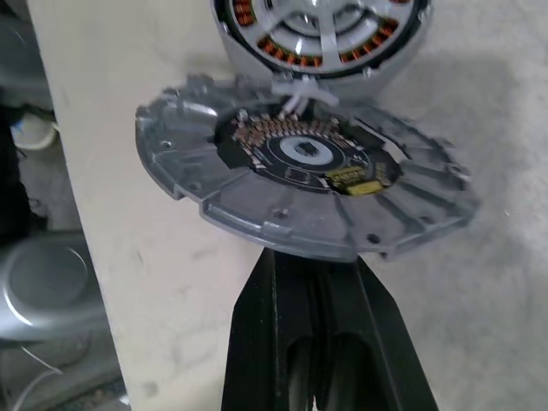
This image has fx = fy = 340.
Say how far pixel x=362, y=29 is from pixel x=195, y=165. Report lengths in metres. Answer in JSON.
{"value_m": 0.091}
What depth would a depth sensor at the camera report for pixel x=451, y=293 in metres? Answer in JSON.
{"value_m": 0.153}
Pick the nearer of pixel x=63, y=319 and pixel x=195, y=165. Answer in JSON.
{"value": "pixel x=195, y=165"}
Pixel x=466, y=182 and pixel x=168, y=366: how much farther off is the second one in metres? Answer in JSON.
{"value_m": 0.057}
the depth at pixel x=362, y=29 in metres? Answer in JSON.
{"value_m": 0.130}
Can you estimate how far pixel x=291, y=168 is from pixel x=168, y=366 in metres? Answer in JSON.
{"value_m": 0.112}
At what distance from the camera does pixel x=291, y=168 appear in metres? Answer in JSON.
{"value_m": 0.098}
